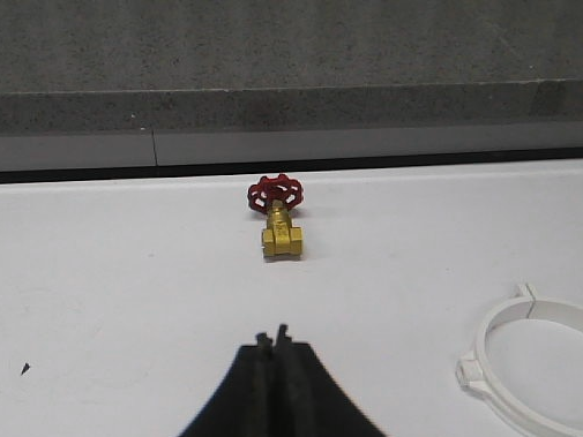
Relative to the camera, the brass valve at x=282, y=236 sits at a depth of 48.4 cm.
